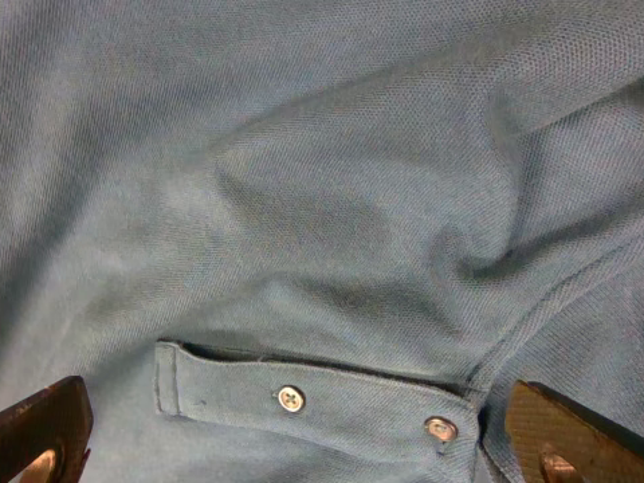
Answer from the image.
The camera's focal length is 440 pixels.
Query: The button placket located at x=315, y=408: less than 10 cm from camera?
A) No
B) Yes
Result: A) No
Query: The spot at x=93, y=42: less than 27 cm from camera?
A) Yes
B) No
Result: A) Yes
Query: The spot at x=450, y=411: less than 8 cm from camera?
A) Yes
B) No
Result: B) No
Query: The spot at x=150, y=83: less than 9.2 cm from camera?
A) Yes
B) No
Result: B) No
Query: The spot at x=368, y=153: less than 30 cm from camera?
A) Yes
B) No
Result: A) Yes
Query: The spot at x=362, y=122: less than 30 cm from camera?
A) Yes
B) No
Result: A) Yes
